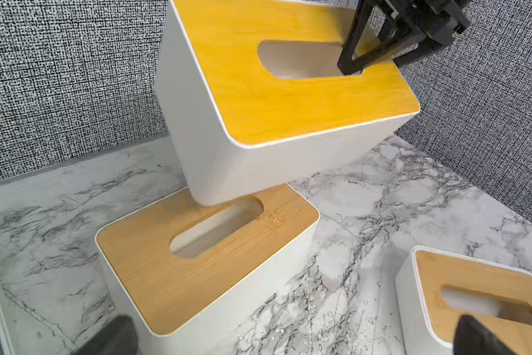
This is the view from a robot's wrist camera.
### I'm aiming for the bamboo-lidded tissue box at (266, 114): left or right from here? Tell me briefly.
Left.

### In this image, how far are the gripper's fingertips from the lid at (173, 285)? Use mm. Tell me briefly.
That's about 216 millimetres.

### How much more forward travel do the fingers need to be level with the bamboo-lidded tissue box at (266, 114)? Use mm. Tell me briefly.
131 millimetres ahead.

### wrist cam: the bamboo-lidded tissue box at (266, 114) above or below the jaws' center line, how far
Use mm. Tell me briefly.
I'd say 12 millimetres up.

